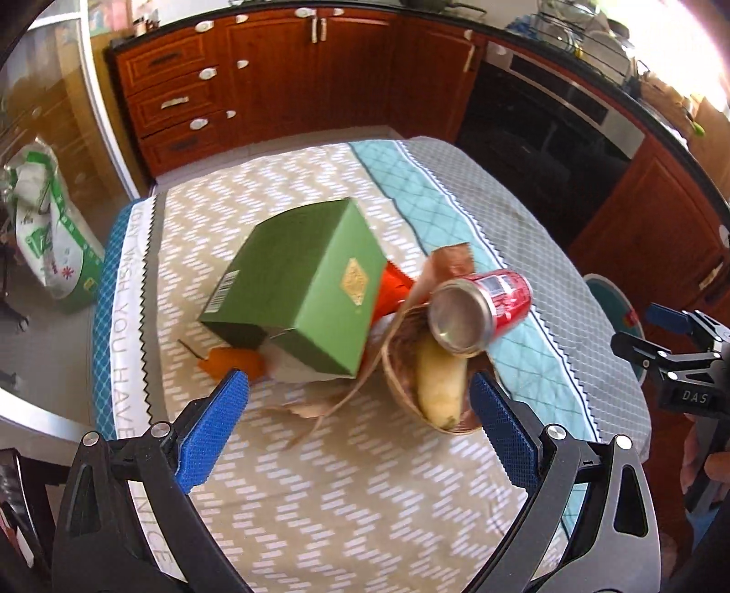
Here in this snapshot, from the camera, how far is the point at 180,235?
0.274 meters

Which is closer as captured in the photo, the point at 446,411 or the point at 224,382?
the point at 224,382

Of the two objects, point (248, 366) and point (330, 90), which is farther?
point (330, 90)

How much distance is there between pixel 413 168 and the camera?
1.230 feet

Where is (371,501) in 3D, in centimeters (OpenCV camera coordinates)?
(1.1, 14.7, 16.1)

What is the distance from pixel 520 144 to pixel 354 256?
0.870 meters

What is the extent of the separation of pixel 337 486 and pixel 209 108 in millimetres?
1315

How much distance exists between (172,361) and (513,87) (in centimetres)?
104.3

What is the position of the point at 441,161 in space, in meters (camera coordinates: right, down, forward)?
(0.137, -0.217, 0.400)

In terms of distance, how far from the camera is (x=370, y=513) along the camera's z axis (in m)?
0.156

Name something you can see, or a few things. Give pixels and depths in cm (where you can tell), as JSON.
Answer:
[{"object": "orange wrapper", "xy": [397, 291], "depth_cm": 21.4}, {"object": "brown husk bowl", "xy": [401, 378]}, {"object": "clothed table", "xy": [319, 478], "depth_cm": 16.8}, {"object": "green box", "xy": [301, 287], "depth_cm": 13.8}, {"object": "black oven", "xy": [539, 137], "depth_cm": 60.8}, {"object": "banana peel", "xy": [437, 382], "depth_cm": 19.7}]

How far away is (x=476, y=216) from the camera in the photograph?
0.326 meters

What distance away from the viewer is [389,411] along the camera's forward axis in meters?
0.200

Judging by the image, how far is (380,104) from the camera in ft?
3.914

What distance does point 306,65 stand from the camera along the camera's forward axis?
34.85 inches

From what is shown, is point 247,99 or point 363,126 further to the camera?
point 363,126

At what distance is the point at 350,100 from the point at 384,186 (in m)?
1.129

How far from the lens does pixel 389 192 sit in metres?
0.336
